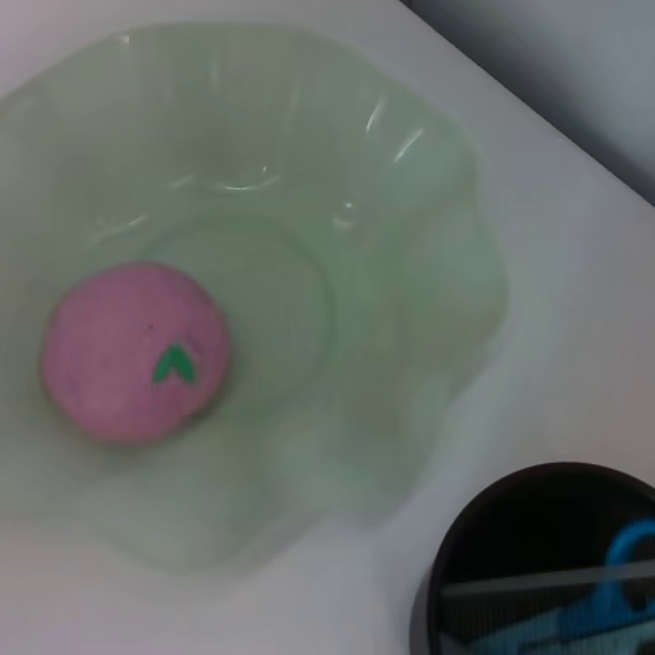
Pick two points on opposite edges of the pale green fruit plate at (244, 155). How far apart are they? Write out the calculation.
True size ≈ 21.2 cm
Opposite edges: (105, 534), (305, 31)
Apparent size = √((305 − 105)² + (534 − 31)²) = 541 px
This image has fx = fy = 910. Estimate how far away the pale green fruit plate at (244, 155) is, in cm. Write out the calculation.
Depth = focal length × true size ÷ apparent size = 910 × 21.2 ÷ 541 = 35.7 cm
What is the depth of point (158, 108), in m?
0.378
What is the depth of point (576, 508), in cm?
27.1
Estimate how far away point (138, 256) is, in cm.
38.7
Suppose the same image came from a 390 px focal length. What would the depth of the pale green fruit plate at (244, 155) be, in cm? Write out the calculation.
Depth = focal length × true size ÷ apparent size = 390 × 21.2 ÷ 541 = 15.3 cm
